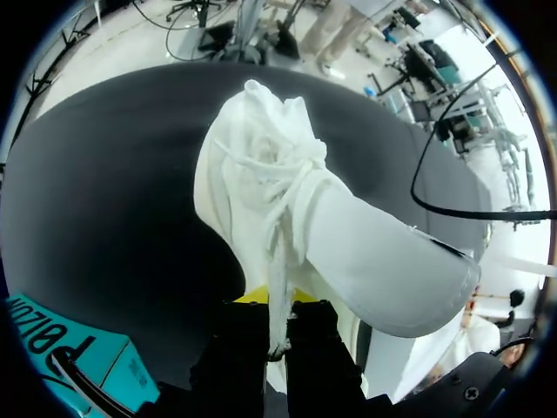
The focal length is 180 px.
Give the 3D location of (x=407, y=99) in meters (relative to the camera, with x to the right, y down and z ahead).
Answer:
(1.305, -1.151, 1.247)

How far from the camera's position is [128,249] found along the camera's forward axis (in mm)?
154

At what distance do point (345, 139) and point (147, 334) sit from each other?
39.9 cm

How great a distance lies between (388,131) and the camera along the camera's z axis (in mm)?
316

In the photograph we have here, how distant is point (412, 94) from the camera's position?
2083 mm

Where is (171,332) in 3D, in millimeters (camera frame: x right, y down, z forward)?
(-130, 143, 158)

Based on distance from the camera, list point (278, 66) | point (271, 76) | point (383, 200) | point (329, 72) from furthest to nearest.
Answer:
point (329, 72)
point (278, 66)
point (383, 200)
point (271, 76)

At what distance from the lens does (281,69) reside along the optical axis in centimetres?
24.4

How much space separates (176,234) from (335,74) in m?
1.930

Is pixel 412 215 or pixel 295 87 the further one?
pixel 412 215

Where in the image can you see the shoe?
(287, 196)

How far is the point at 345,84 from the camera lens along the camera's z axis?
137.5 centimetres

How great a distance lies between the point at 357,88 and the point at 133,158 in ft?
6.599

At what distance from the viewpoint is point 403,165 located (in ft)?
1.046

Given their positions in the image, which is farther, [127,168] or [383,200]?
[383,200]

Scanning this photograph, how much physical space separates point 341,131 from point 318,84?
10.5cm

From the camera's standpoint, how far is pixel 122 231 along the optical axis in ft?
0.501

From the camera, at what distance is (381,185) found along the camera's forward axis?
283 millimetres
